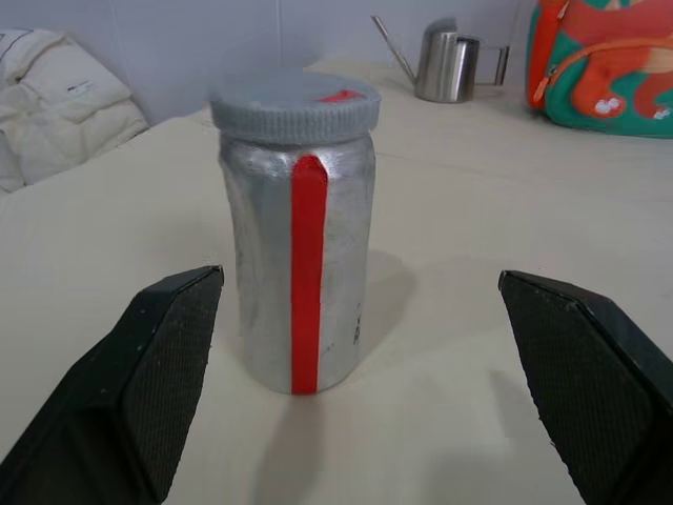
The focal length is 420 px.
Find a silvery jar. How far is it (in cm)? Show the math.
Location: (299, 274)
Endpoints: (233, 227), (368, 236)
Size in pixels = √((368 - 233)² + (236 - 227)²) = 135 px
Physical size ≈ 4.7 cm
Depth = focal length · physical size / size in pixels = 420 · 4.7 / 135 = 14.6 cm
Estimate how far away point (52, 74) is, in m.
0.822
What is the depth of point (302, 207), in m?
0.127
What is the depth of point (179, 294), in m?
0.077
